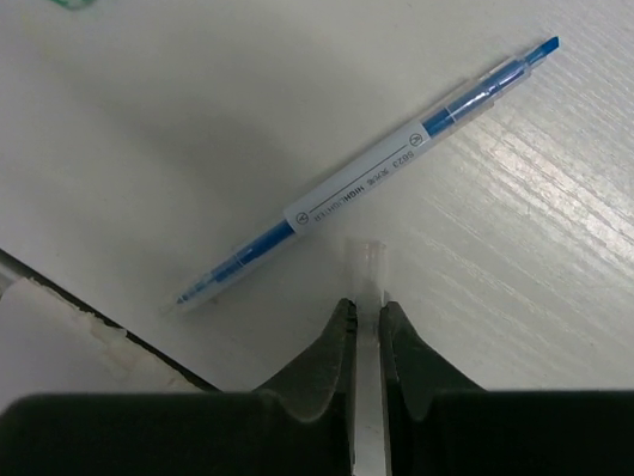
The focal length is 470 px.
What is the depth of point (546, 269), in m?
0.15
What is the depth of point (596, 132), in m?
0.14
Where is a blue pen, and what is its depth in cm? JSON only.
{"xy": [400, 148], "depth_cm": 13.8}
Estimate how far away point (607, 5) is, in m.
0.13
